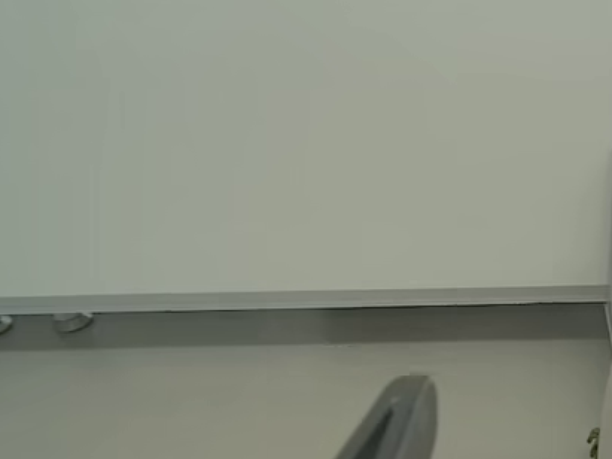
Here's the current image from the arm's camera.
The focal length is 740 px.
1. depth check: the spot at pixel (142, 342) vs the spot at pixel (559, 353), which is farther
The spot at pixel (142, 342) is more distant.
2. What distance is there between the spot at pixel (428, 361) and the spot at pixel (559, 353)?
About 13.3 centimeters apart.
3. Need depth of the spot at pixel (300, 350) from the camera.
Maybe 78.7 centimeters.
4. Determine whether the spot at pixel (29, 437) is positioned farther from the camera than the spot at pixel (431, 128). Answer yes or no.
yes
5. The spot at pixel (428, 361) — depth?
The camera is 72.7 centimeters from the spot at pixel (428, 361).
6. Distance, the spot at pixel (300, 350) to the spot at pixel (431, 128)?
Around 28.3 centimeters, point to point.
7. How far into the scene is the spot at pixel (48, 84), counting from the camera?
It's roughly 69.6 centimeters from the lens.
